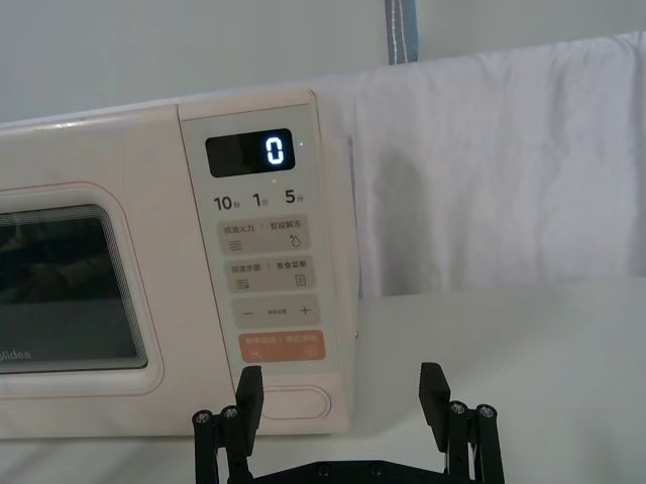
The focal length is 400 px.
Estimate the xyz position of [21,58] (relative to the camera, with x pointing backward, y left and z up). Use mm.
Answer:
(-762, 581, 359)

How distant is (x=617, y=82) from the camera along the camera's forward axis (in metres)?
0.51

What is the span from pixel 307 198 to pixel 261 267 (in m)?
0.05

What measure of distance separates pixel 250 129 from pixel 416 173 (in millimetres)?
384

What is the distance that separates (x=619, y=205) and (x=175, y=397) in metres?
0.61

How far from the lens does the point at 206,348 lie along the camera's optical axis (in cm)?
27.8

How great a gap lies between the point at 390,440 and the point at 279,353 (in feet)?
0.36

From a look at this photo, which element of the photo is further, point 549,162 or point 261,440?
point 549,162

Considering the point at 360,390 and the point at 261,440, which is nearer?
the point at 261,440

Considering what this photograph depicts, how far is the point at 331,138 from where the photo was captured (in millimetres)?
296

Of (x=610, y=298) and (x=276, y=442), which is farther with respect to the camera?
(x=610, y=298)

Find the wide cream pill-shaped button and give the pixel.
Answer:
(298, 400)

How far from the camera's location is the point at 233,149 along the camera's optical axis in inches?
9.22

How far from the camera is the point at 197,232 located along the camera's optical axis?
252mm

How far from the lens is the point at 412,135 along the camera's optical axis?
1.821 feet

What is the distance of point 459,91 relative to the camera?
1.753 ft

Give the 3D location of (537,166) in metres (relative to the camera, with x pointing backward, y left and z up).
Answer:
(-0.549, -0.299, 0.108)

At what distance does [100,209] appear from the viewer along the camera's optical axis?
0.26 metres
